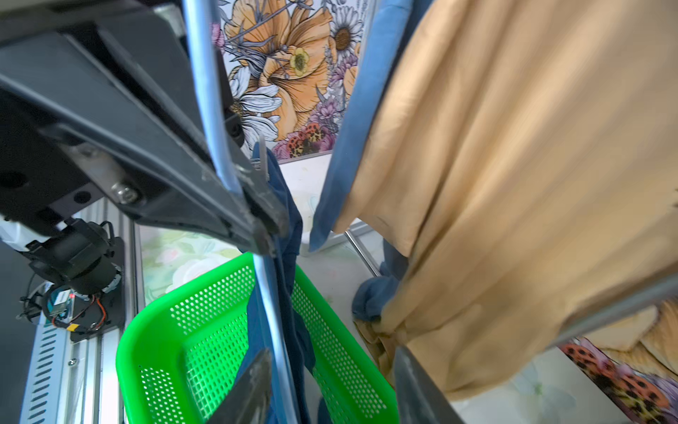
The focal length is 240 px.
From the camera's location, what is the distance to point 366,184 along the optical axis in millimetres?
218

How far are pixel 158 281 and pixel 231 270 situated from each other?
0.19 m

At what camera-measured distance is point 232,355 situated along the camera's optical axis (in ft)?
1.33

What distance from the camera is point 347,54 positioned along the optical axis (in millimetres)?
727

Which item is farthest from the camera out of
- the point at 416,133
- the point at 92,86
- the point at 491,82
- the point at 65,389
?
the point at 65,389

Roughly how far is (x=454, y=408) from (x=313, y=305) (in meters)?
0.29

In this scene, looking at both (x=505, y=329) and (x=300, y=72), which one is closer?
(x=505, y=329)

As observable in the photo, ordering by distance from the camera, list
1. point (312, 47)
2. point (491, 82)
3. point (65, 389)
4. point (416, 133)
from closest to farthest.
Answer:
point (491, 82), point (416, 133), point (65, 389), point (312, 47)

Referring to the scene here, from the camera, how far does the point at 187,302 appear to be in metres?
0.37

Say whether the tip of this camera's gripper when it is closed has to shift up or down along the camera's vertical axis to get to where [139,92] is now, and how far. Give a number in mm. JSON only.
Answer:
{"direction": "up", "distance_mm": 90}

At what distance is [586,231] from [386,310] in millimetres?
254

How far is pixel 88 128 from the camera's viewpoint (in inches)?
2.46

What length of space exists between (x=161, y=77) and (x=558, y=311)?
0.41 metres

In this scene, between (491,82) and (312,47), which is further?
(312,47)

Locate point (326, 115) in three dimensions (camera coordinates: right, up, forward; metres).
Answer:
(-0.023, 0.345, 0.828)

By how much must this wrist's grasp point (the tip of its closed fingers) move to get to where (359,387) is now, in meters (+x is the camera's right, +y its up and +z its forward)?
(0.039, -0.178, 0.257)

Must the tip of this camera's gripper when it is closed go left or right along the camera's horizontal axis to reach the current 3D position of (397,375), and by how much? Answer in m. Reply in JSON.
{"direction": "right", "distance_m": 0.023}

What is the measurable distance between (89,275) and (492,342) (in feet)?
2.09

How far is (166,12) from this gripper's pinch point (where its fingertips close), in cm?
15.0

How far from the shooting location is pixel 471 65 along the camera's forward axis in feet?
0.52

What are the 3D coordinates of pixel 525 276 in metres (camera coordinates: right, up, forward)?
(0.230, -0.061, 0.282)

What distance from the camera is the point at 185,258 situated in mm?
507

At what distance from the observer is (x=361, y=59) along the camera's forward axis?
0.17m

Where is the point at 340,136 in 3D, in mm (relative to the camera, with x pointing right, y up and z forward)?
(7, 69, 206)

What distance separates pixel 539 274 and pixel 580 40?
22.1cm

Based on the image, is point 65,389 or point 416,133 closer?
point 416,133

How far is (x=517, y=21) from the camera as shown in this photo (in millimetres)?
144
